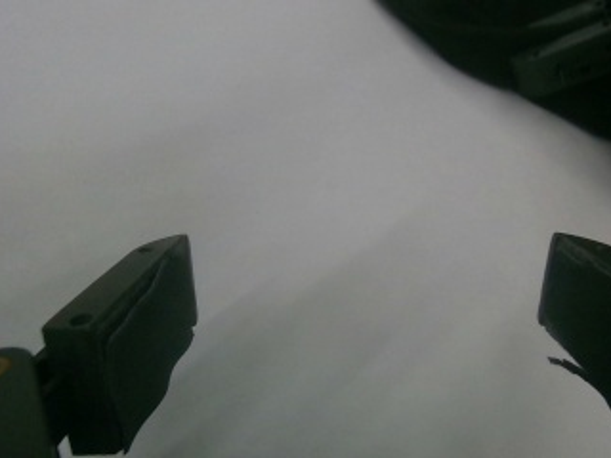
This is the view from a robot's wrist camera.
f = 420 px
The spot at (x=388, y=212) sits 0.155 meters from the camera.
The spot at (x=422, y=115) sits 0.184 meters from the camera.
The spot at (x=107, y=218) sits 0.138 meters from the camera.
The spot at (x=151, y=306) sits 0.076 meters from the camera.
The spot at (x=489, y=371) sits 0.130 meters from the camera.
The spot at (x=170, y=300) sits 0.083 meters from the camera.
